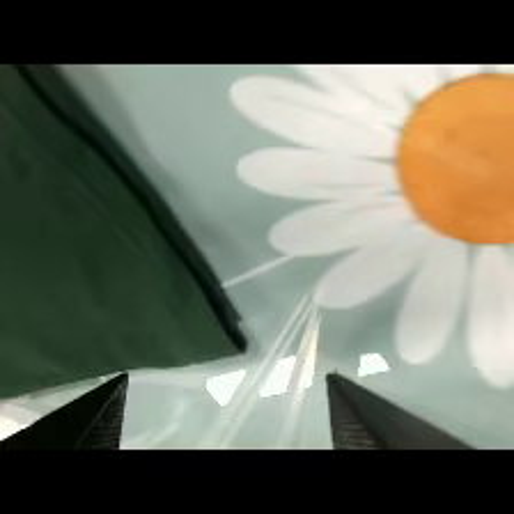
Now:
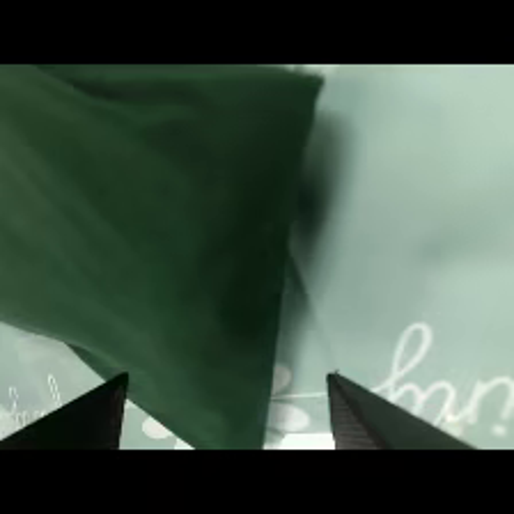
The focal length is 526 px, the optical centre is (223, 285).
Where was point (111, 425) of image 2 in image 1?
on the gripper
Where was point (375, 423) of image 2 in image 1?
on the gripper
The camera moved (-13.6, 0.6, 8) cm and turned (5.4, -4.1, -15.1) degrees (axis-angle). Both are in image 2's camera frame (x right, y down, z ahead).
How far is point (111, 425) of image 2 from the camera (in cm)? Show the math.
Match in image 1: it moves with the camera, so can't triangulate
Estimated depth ≈ 17.3 cm
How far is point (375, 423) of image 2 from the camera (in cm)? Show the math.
Match in image 1: it moves with the camera, so can't triangulate
Estimated depth ≈ 15.1 cm
